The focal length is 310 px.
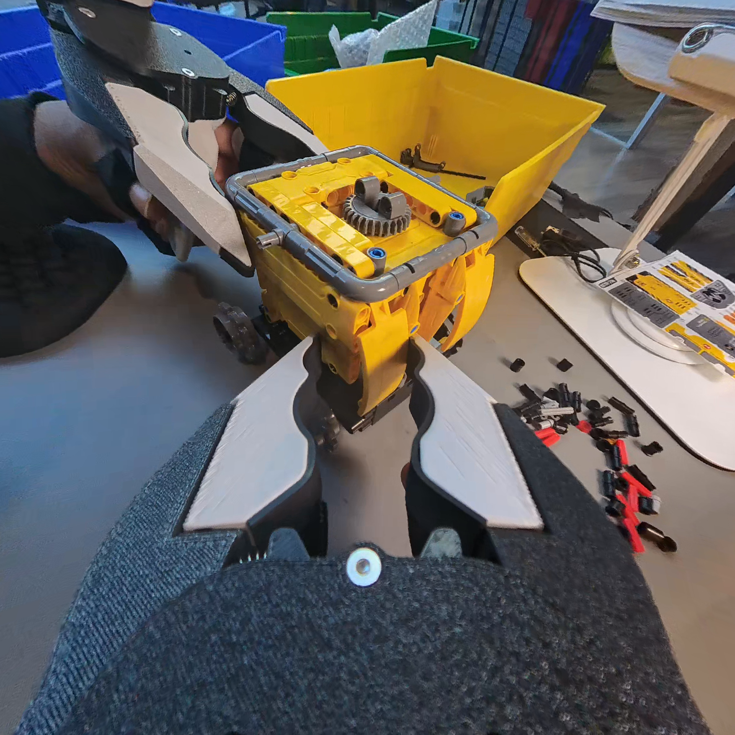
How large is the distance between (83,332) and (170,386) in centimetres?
8.0

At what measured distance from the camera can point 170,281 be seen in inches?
9.76

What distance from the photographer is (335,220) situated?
120 mm

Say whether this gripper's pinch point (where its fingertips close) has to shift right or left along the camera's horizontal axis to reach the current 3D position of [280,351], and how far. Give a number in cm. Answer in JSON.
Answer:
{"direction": "left", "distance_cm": 5.3}

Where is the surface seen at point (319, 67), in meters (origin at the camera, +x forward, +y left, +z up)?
(0.527, 0.081, 0.512)

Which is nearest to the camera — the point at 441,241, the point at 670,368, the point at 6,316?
the point at 441,241

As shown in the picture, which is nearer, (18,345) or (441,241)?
(441,241)

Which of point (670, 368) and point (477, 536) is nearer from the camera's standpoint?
point (477, 536)

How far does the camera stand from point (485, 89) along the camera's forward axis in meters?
0.377

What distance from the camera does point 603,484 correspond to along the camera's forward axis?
18.6 centimetres

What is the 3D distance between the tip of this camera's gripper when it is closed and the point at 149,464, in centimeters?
13.5

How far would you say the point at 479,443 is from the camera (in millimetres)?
80

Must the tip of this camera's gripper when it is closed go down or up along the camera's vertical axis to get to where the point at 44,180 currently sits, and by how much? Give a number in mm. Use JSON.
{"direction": "up", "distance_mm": 103}

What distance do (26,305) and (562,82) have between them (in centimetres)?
510.5

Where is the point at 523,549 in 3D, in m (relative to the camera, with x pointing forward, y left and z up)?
(0.058, -0.029, -0.034)

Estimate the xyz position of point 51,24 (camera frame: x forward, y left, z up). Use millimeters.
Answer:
(138, 141, 153)

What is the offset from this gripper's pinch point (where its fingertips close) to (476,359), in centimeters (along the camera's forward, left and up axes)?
(8.2, -8.3, -0.8)

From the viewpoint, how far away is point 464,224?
130mm

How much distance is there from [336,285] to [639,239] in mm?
332

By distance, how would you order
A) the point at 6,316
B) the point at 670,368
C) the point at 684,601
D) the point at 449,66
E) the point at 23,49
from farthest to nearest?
the point at 449,66 > the point at 23,49 > the point at 670,368 > the point at 6,316 > the point at 684,601

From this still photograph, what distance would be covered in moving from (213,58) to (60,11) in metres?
0.065

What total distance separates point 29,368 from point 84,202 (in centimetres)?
11.6

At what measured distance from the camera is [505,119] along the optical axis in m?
0.379

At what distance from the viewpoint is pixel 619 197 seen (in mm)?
2197

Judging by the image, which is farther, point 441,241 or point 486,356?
point 486,356

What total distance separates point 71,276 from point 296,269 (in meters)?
0.204

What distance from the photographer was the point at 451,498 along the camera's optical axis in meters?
0.066
